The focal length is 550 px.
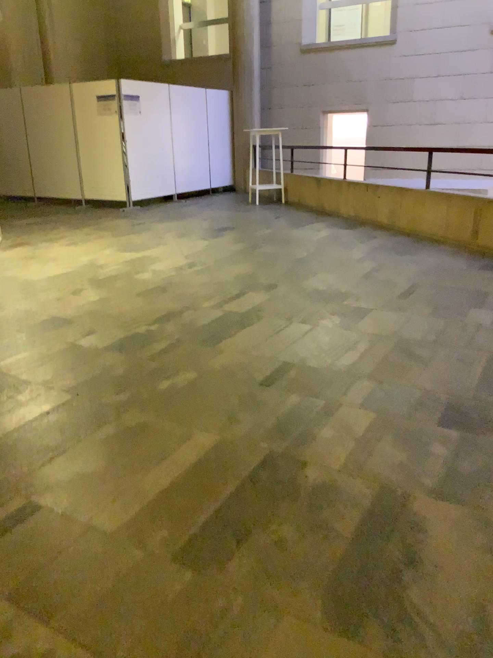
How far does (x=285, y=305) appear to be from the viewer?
3562mm

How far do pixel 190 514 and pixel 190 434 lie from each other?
47 cm

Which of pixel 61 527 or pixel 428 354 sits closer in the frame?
pixel 61 527

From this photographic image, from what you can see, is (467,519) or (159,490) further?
(159,490)

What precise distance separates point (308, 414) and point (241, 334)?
0.96 m

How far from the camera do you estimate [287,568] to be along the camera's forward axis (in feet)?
4.67

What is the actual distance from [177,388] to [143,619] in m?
1.24

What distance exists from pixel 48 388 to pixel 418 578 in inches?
68.5

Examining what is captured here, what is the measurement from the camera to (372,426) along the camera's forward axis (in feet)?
6.88

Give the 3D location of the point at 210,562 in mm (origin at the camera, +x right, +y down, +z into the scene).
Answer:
(-92, 636, 1440)

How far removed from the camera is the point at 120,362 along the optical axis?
8.90 feet

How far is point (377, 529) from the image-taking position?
1.55 m

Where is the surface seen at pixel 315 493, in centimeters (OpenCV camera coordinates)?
(22, 54, 172)

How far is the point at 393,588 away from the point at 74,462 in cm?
112

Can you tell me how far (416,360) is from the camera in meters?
2.70

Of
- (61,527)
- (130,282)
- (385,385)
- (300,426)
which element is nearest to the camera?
(61,527)

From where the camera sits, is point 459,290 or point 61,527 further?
point 459,290

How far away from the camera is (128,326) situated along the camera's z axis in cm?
321

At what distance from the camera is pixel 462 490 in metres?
1.71

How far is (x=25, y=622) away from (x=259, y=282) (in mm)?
3079

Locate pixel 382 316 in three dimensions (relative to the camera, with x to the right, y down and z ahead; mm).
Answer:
(843, -35, 3350)

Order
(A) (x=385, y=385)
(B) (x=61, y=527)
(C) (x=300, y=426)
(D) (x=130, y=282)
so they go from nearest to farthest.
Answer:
(B) (x=61, y=527) < (C) (x=300, y=426) < (A) (x=385, y=385) < (D) (x=130, y=282)

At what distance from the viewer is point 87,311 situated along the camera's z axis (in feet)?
11.5
